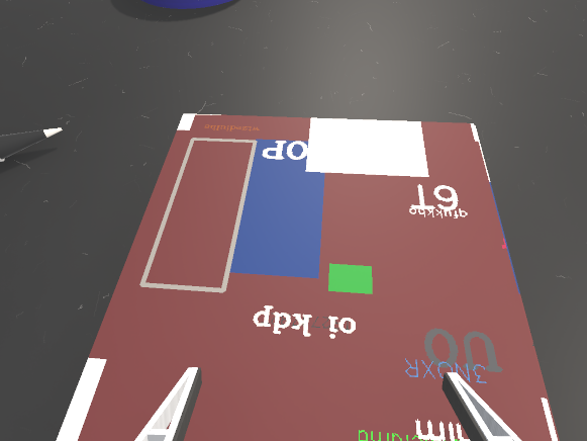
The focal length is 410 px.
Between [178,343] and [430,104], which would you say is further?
[430,104]

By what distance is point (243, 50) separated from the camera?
0.279 meters

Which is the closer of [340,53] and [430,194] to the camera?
[430,194]

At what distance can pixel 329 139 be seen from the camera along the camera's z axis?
0.183 m

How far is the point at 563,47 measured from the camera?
0.889 ft

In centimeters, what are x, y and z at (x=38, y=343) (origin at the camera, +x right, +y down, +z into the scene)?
(-9.8, 4.7, 15.5)

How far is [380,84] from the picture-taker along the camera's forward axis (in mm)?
251

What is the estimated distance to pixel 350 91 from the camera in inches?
9.75

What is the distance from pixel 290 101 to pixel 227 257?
5.12 inches

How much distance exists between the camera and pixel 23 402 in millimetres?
142

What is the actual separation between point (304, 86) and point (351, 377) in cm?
18.5

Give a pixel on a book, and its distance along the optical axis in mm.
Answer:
(313,304), 133 mm

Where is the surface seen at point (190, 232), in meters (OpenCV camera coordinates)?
(-0.039, 0.004, 0.153)

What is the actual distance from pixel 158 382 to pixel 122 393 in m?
0.010

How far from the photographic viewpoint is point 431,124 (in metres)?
0.187

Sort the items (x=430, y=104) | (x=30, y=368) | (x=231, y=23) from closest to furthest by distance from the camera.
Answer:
1. (x=30, y=368)
2. (x=430, y=104)
3. (x=231, y=23)

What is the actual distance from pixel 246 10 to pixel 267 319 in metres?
0.265

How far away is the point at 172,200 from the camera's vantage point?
0.533 ft
